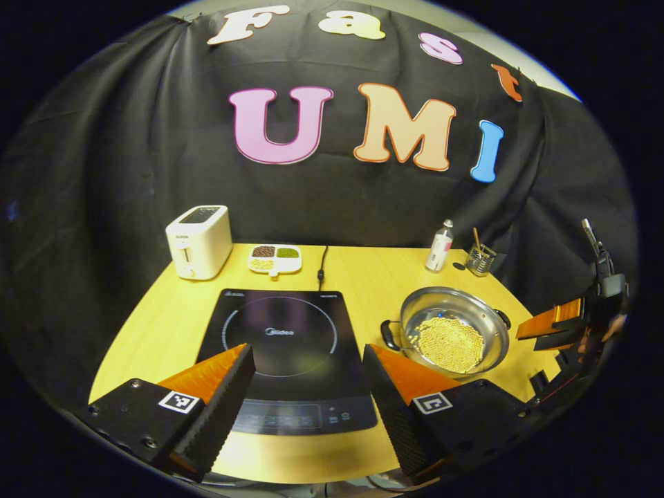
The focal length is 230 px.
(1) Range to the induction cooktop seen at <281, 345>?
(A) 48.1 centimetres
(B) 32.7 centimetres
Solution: (B) 32.7 centimetres
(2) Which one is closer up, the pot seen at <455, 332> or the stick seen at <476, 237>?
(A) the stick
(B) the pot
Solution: (B) the pot
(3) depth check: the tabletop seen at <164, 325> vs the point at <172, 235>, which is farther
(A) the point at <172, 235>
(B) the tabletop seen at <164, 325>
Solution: (A) the point at <172, 235>
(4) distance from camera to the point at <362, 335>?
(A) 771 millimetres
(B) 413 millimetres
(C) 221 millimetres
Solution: (B) 413 millimetres
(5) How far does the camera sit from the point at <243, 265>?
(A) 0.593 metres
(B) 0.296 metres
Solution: (A) 0.593 metres
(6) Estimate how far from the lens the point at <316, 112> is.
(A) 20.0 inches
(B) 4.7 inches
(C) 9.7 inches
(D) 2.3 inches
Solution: (A) 20.0 inches
